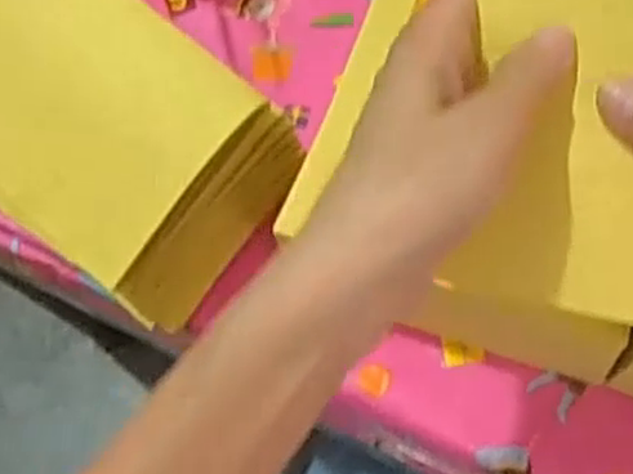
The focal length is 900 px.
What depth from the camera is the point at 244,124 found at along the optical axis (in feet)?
1.39

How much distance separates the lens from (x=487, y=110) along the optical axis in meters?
0.26

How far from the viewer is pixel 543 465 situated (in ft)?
1.50

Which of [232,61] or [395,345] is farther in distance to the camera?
[232,61]

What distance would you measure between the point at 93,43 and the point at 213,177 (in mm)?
89

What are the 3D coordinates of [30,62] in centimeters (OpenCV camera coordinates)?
(-13.8, -8.6, 44.3)

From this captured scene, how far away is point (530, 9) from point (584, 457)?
0.25 metres

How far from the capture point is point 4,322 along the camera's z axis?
1.28 m

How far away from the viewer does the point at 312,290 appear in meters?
0.26

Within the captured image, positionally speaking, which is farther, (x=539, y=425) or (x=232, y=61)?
(x=232, y=61)

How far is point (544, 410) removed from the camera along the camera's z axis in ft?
1.51

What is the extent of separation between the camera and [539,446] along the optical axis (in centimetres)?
45.8

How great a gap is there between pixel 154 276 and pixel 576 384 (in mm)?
219

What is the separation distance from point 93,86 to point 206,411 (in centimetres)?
23.1

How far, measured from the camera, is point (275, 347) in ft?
0.85

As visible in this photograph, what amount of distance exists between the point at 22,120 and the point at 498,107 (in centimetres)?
26.5

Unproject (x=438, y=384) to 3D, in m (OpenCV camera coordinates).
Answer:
(0.064, 0.075, 0.468)

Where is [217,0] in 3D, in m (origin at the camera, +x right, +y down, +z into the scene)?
(-0.062, -0.149, 0.557)

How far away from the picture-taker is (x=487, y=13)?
308mm
